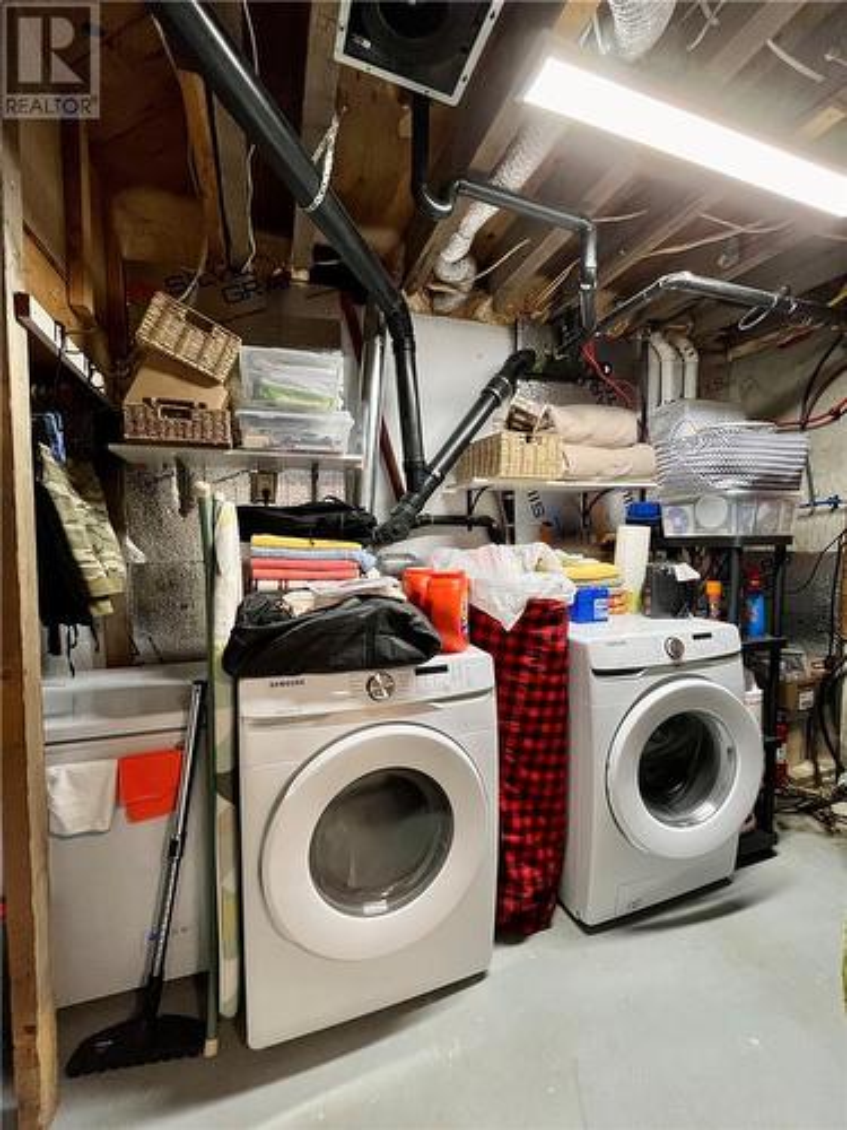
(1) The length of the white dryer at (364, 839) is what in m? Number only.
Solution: 0.94
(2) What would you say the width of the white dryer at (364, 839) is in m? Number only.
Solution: 0.67
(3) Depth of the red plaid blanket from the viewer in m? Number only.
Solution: 1.96
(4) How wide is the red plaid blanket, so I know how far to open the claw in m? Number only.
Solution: 0.21
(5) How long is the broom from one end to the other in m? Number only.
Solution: 0.99
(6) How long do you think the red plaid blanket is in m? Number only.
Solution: 1.04
